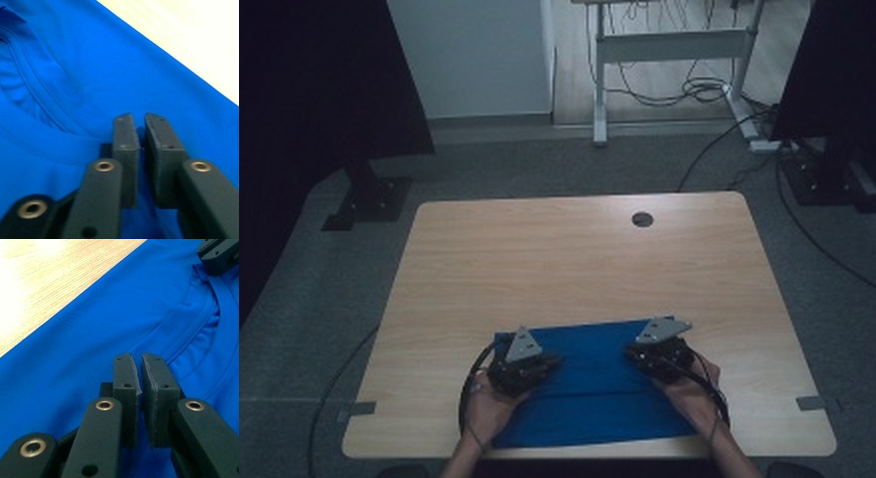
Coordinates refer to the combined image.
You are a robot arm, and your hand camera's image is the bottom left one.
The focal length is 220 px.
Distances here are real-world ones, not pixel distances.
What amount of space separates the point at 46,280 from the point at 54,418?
136 mm

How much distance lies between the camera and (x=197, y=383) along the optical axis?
119mm

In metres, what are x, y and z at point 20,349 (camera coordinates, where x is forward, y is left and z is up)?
(0.130, 0.060, 0.005)

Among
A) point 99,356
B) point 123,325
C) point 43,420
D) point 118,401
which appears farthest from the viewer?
point 123,325

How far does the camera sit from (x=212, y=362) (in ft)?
0.427

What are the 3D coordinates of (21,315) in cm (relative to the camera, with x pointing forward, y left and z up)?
(16.5, 7.5, 3.3)

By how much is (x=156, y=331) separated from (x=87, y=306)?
0.058 meters

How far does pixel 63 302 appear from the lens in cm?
17.4

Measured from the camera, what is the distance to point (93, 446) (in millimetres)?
54

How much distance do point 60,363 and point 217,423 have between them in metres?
0.093

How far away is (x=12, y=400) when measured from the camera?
4.13 inches

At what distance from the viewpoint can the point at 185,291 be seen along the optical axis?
0.594 feet

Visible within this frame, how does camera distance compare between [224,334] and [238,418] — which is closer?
[238,418]

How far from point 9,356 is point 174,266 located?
161 mm

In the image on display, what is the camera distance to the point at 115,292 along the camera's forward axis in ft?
0.589

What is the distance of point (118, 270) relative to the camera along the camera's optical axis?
0.635ft

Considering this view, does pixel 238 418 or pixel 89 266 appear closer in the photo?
pixel 238 418
